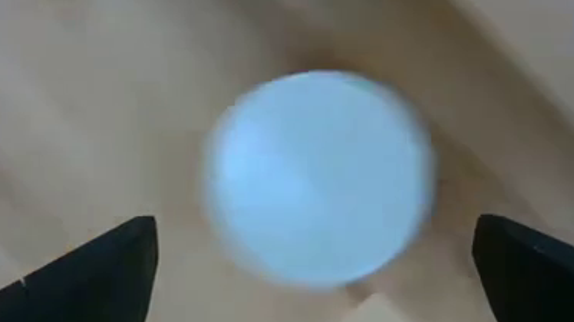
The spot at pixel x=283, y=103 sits 13.1 centimeters from the camera.
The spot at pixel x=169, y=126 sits 17.0 centimeters from the camera.
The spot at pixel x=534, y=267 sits 8.5 centimeters from the camera.
